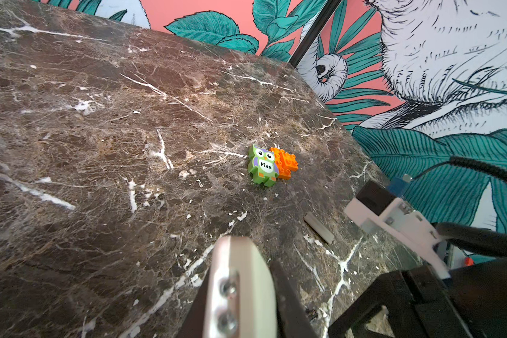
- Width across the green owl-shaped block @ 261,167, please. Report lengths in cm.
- 6cm.
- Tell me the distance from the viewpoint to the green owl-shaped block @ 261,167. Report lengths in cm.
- 35cm.
